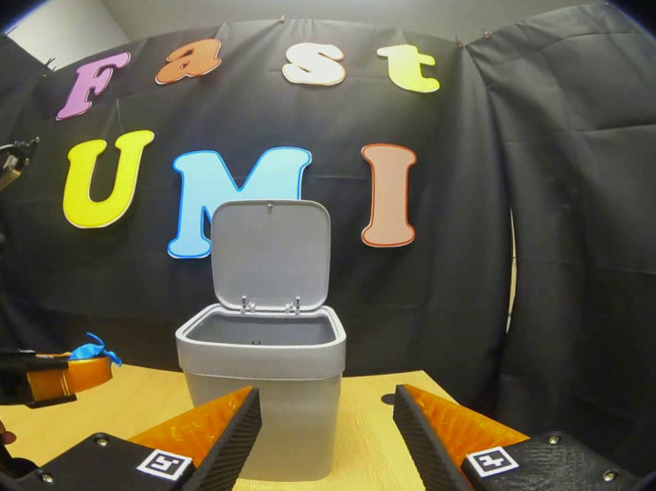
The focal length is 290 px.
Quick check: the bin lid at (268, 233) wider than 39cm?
No
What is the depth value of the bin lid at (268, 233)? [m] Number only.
0.445
